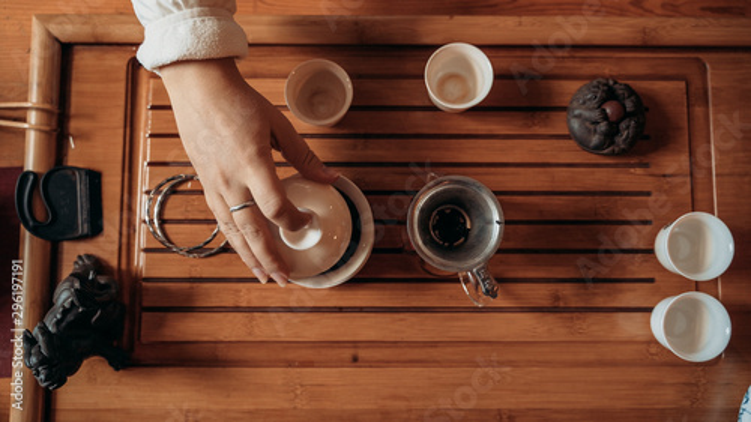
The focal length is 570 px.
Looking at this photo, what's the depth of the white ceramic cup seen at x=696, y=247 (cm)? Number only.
52.8
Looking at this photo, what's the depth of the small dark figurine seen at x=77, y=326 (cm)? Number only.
48.5
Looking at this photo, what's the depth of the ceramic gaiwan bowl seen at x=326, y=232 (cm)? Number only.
45.3
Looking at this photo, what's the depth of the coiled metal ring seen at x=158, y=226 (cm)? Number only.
53.0
